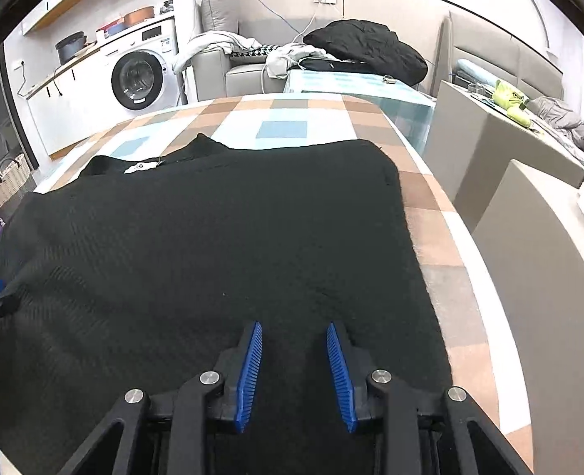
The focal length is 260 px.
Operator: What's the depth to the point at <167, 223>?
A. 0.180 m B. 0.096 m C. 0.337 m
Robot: A. 0.180 m
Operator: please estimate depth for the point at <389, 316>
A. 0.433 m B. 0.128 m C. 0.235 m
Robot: B. 0.128 m
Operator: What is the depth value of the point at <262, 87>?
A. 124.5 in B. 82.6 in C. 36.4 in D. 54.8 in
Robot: D. 54.8 in
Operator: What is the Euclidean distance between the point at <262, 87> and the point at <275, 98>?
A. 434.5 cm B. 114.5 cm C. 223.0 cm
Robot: B. 114.5 cm
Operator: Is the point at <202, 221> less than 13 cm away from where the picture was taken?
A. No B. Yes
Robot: A. No
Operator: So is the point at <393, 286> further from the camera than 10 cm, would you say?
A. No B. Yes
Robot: B. Yes
